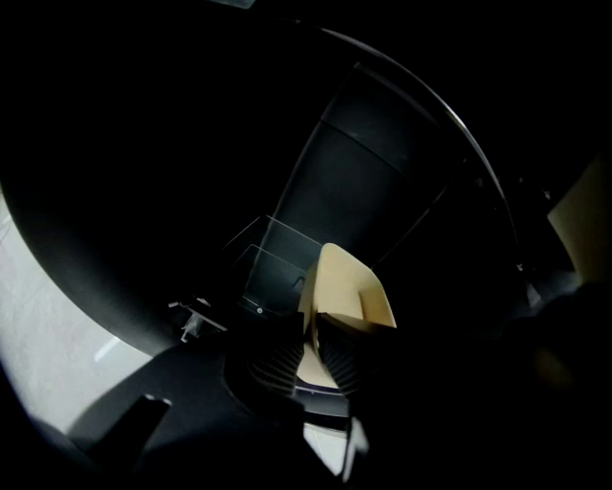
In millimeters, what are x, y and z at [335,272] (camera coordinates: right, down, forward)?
(35, 36, 181)

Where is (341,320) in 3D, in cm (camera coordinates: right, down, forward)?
(2.3, 5.1, 8.9)

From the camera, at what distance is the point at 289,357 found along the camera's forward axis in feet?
0.248

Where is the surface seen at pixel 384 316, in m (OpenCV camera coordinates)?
(0.095, 0.089, 0.155)

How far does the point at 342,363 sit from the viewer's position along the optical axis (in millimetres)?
69

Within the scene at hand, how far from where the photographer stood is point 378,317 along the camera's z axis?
0.159 metres

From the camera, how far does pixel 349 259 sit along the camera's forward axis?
188 mm

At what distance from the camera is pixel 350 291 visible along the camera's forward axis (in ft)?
0.590

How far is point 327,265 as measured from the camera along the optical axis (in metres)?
0.178

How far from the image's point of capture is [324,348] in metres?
0.089

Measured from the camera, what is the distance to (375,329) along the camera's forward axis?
70 millimetres

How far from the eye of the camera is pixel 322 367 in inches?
3.55
